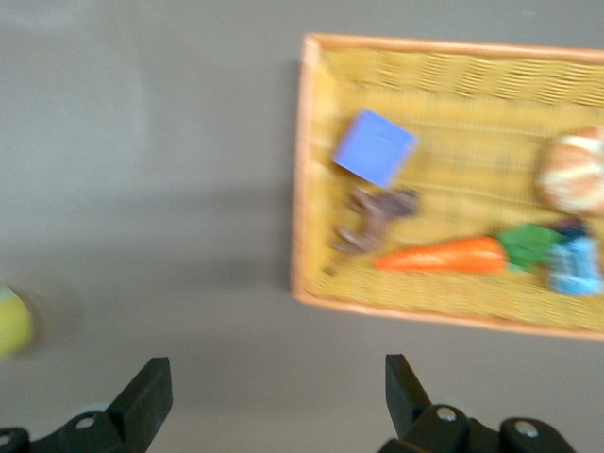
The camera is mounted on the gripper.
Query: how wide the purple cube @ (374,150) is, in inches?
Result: I'd estimate 2.6 inches.
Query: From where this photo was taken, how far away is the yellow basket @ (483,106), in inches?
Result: That's 16.3 inches.
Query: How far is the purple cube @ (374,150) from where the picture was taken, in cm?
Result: 37.4 centimeters, roughly.
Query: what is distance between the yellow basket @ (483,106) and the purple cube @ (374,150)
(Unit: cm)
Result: About 15.1 centimeters apart.
